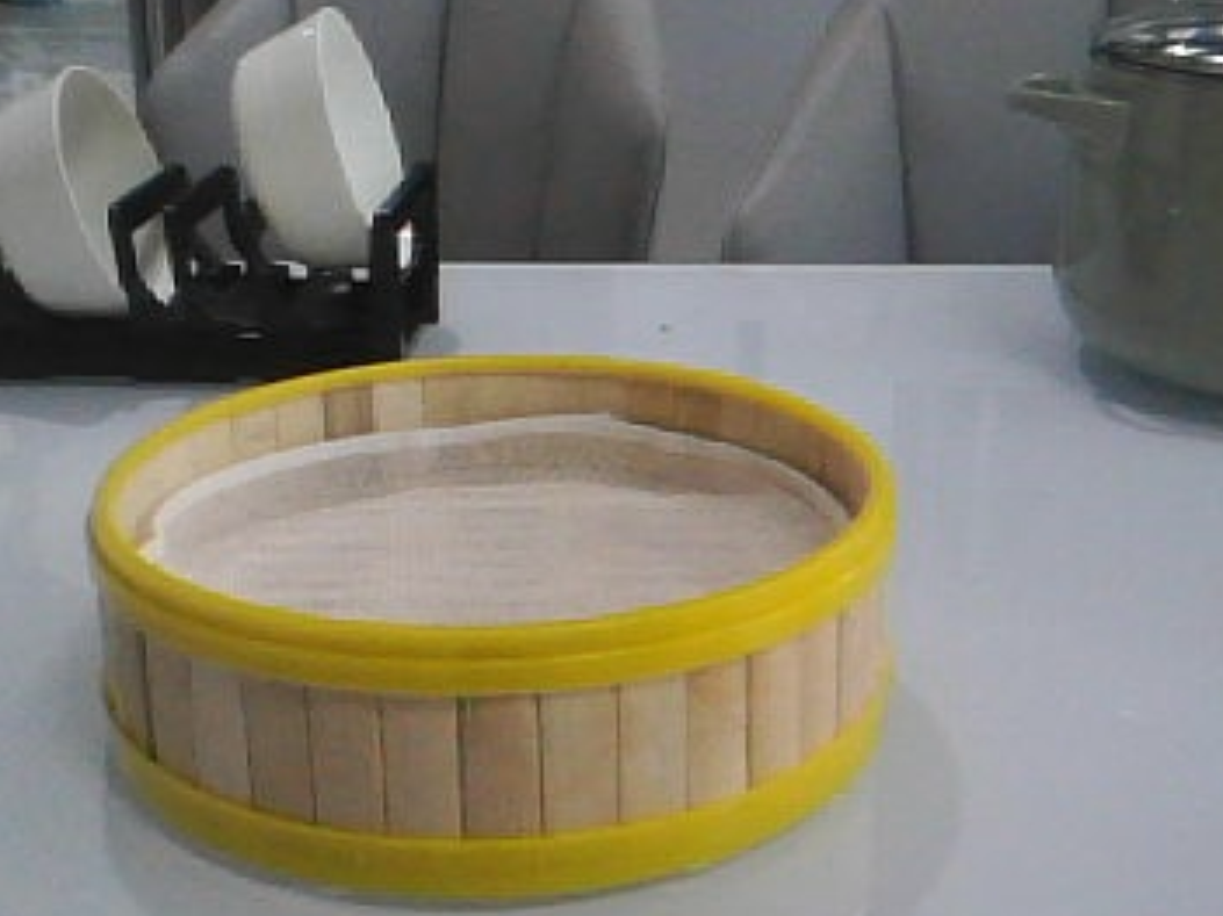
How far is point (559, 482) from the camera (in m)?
0.572
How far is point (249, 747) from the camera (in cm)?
40.1
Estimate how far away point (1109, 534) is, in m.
0.611
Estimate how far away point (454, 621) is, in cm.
47.7
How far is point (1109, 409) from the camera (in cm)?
73.8
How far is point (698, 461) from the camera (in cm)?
56.0
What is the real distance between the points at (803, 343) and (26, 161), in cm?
36.3
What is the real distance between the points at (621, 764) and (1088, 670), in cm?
18.4
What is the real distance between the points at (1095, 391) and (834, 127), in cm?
36.7
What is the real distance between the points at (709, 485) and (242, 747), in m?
0.207
